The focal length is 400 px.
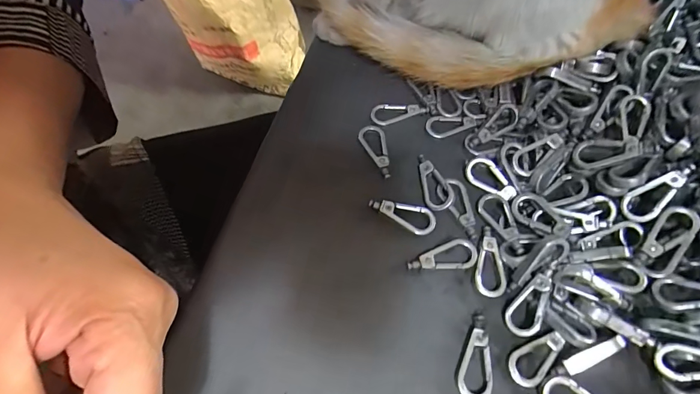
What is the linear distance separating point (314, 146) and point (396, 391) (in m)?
0.137

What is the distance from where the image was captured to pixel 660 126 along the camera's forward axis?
208mm

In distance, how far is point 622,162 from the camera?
203mm

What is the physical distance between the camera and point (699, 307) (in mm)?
174

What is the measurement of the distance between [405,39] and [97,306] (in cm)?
20.4

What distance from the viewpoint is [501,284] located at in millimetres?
198

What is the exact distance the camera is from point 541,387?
177mm

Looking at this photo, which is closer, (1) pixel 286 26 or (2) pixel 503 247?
(2) pixel 503 247

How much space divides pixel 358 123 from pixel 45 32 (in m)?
0.180

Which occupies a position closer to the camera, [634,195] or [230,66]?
[634,195]

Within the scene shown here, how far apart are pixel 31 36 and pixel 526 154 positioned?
27.8 cm

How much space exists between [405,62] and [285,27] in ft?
2.886

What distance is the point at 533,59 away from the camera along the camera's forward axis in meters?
0.224

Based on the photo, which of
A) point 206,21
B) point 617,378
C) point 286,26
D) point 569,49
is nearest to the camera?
point 617,378

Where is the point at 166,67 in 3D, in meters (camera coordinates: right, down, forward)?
(-0.601, -0.424, 1.305)

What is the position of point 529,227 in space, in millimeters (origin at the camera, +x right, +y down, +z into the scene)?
(96, 16, 209)

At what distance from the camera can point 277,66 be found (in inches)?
41.59

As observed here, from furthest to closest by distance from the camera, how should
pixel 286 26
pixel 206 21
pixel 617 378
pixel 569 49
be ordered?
pixel 286 26 > pixel 206 21 > pixel 569 49 > pixel 617 378

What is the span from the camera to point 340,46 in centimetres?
27.4

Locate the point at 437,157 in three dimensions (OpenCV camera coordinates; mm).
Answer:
(53, -24, 237)

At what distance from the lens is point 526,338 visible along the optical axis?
18.6 centimetres

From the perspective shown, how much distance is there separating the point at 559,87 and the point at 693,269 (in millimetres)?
118

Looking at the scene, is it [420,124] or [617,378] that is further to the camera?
[420,124]
